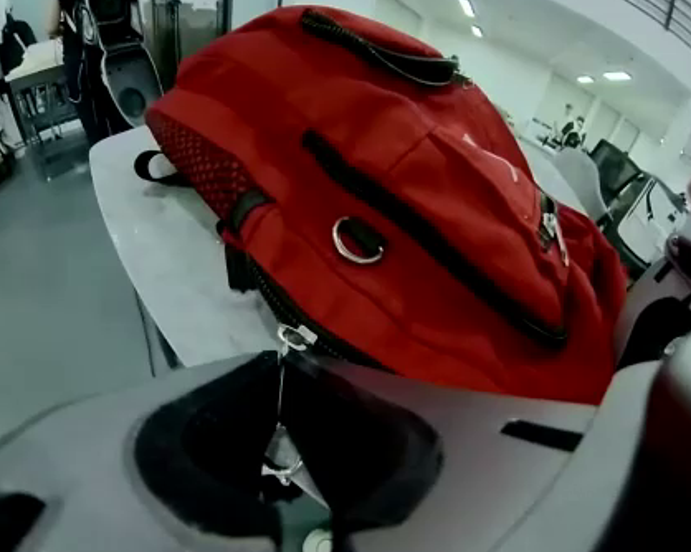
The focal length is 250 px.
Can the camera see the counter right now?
yes
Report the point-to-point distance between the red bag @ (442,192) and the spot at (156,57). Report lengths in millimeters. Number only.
3328
